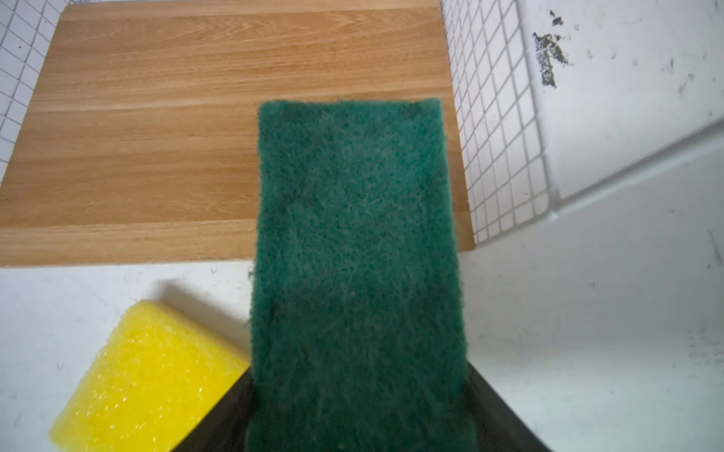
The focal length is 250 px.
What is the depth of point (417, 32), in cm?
18.6
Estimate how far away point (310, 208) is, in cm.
8.6
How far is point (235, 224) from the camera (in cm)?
15.1
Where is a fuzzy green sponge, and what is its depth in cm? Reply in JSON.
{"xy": [358, 339], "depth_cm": 7.7}
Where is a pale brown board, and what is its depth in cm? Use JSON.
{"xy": [132, 181], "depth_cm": 15.8}
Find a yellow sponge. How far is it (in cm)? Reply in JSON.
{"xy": [164, 369], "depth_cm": 12.9}
